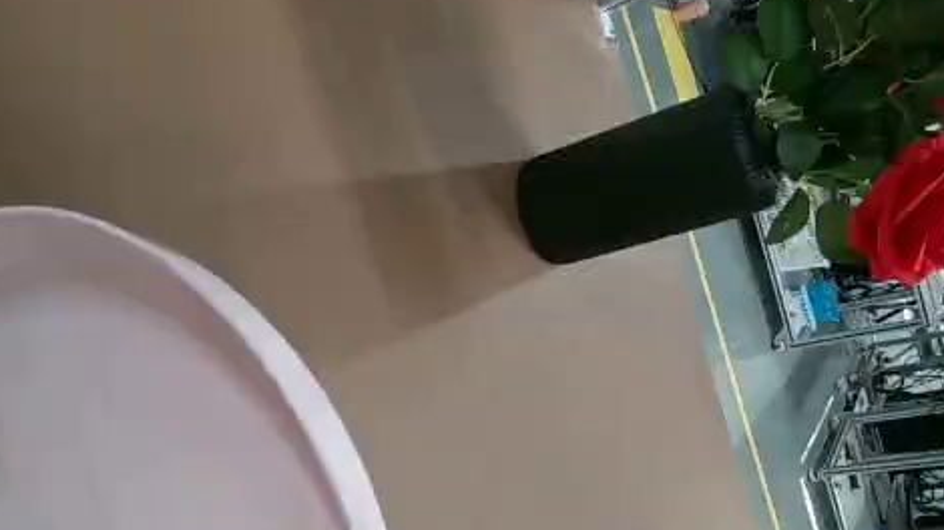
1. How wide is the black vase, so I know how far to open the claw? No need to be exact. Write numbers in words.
Nine centimetres
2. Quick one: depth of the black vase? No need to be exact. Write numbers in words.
Fifty-six centimetres
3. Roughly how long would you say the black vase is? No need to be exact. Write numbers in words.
Nineteen centimetres
